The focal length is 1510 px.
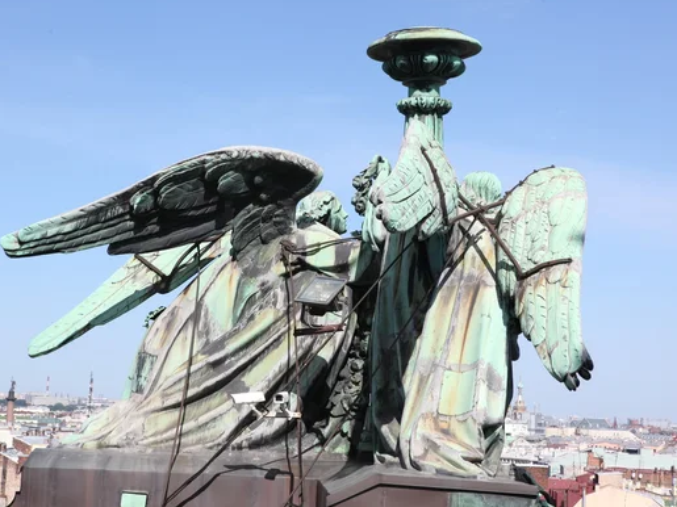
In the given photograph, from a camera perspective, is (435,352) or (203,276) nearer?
(435,352)

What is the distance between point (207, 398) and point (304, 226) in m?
1.88

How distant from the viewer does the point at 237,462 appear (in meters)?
12.7

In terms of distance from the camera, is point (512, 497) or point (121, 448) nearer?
point (512, 497)

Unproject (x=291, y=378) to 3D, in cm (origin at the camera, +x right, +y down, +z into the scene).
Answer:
(-41, 108, 1300)

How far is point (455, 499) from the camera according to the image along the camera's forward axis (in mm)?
10916

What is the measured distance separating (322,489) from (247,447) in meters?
1.17

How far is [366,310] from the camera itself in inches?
514

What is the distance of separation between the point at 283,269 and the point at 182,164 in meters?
1.36

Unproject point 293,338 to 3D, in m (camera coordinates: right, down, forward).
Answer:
(-0.39, 0.73, 13.01)

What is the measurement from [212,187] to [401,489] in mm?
3522

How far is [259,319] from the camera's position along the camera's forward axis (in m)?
13.3

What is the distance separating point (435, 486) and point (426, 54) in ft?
11.5

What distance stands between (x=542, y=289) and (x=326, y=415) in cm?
277

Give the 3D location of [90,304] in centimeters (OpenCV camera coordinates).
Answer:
(-230, 47, 1396)

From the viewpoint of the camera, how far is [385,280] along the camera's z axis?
12.3 m

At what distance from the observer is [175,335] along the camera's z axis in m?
13.7

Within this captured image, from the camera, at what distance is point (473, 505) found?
10.9 meters

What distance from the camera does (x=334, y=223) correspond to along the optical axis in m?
14.2

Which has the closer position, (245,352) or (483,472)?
(483,472)

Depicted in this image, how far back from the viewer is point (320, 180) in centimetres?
1316
